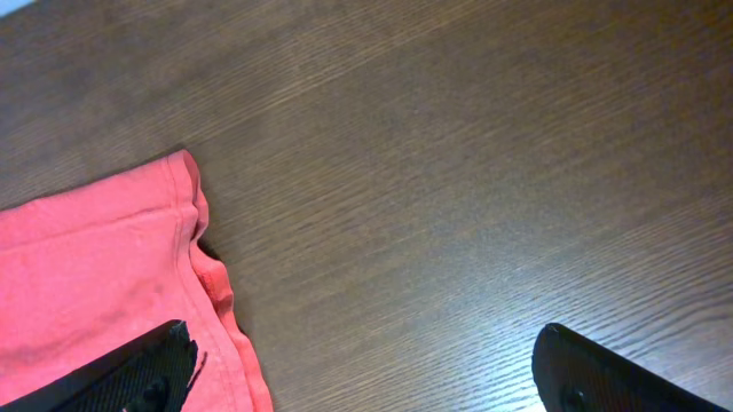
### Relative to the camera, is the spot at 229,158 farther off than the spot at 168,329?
Yep.

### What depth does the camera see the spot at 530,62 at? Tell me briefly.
That's 26.2 centimeters.

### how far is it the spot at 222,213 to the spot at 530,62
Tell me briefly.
Roughly 24.4 centimeters.

